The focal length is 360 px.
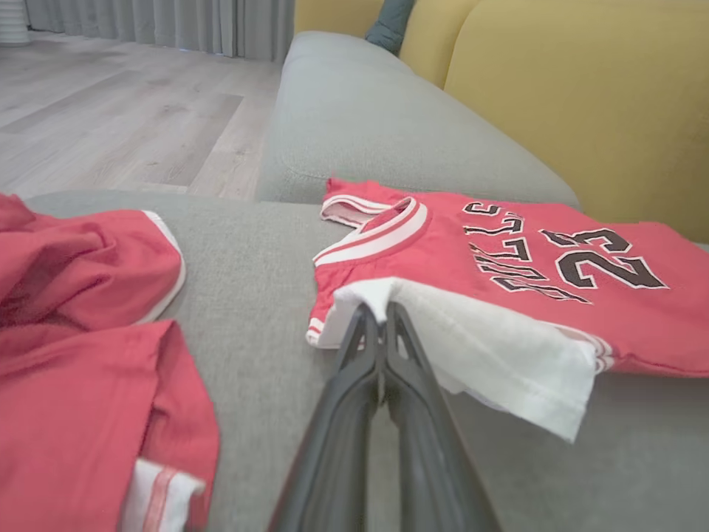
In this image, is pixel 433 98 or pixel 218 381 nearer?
pixel 218 381

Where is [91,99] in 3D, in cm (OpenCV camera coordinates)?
(-121.0, -76.7, 172.6)

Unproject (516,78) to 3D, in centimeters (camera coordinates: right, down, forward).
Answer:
(43.6, -50.4, 95.3)

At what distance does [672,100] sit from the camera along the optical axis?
52.0 cm

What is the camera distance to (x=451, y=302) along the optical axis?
0.387 ft

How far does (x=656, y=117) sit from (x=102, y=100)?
210.5 centimetres

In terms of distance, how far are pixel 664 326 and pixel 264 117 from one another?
1976mm

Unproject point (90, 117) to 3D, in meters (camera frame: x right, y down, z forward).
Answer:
(-1.083, -0.612, 1.541)

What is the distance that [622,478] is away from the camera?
15.9 centimetres

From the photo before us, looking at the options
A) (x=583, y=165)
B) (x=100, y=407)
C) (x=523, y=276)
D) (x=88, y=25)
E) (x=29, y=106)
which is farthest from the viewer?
(x=88, y=25)

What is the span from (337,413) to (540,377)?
0.328 feet

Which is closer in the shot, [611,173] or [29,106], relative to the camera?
[611,173]

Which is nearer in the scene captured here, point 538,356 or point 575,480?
point 538,356

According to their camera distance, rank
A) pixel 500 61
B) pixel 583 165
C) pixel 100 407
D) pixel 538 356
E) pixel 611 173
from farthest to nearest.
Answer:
pixel 500 61 > pixel 583 165 > pixel 611 173 > pixel 100 407 > pixel 538 356

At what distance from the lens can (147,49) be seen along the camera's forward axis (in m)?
2.919

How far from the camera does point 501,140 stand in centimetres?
78.1

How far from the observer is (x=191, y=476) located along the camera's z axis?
0.130 meters

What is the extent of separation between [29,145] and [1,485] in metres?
1.553

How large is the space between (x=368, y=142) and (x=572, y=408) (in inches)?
21.19

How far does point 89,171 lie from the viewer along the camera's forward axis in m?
1.149

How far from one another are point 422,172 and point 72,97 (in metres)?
1.913

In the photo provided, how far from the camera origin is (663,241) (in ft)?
1.101

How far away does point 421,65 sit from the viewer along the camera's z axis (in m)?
1.711
